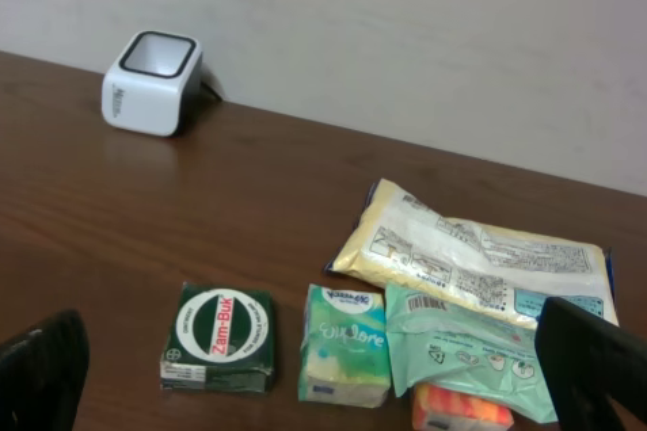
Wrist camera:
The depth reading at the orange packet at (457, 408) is 23.7 cm.
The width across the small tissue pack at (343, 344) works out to 5.2 cm.
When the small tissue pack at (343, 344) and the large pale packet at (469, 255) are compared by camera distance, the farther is the large pale packet.
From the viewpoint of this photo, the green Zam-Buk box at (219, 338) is 25.5 cm away.
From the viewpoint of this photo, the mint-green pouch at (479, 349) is 24.5 cm away.
